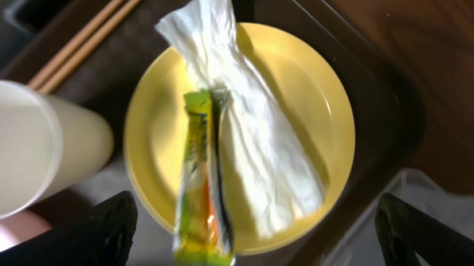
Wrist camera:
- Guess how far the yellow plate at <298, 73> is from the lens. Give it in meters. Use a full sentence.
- The distance from the camera to the yellow plate is 0.227 metres.
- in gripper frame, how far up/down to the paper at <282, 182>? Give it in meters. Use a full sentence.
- The up/down offset of the paper at <282, 182> from the tool axis, in the end effector's frame, is 0.061 metres down.
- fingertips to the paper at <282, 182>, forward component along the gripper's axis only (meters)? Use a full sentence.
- The approach-axis offset between the TCP and the paper is 0.098 metres.
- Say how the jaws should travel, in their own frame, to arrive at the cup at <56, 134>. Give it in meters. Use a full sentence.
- Relative to the jaws and in their own frame, the cup at <56, 134> is 0.108 metres to the left, 0.006 metres up and 0.052 metres forward.
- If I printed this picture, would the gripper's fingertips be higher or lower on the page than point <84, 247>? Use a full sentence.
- In the picture, the gripper's fingertips appear higher than point <84, 247>.
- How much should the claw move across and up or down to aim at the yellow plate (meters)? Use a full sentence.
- Relative to where the gripper currently aims, the yellow plate lies 0.039 metres to the right and 0.015 metres up.
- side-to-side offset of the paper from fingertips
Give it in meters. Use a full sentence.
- The horizontal offset in the image from the tool tip to the paper is 0.024 metres to the right.
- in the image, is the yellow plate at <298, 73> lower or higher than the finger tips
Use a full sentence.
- The yellow plate at <298, 73> is higher in the image.
